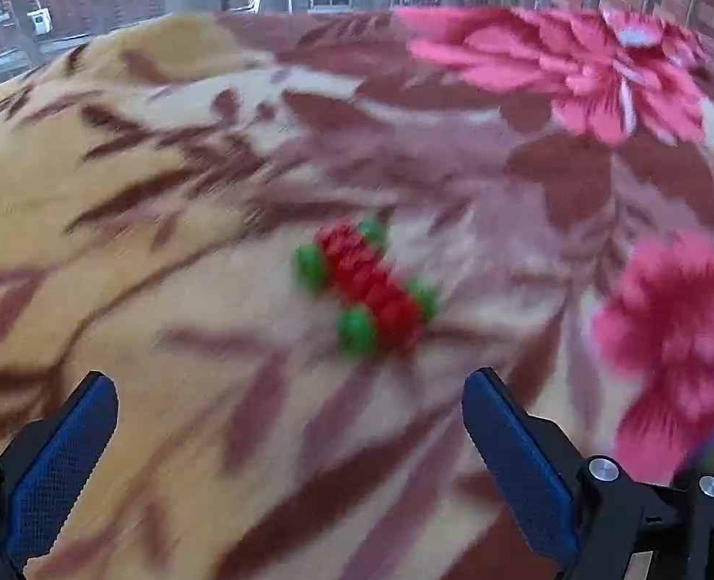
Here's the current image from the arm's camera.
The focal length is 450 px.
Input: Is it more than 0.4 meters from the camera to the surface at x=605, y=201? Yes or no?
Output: No.
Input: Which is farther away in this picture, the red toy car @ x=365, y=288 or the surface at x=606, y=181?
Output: Seen from the camera, of the red toy car @ x=365, y=288 and the surface at x=606, y=181 the further one is the surface at x=606, y=181.
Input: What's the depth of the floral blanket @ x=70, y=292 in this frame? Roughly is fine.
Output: Measured from the camera, the floral blanket @ x=70, y=292 is 0.18 meters away.
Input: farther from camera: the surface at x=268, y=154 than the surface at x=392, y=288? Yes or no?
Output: Yes.
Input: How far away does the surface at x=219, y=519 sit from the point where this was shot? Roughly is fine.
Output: As far as I can tell, the surface at x=219, y=519 is 0.14 meters from the camera.
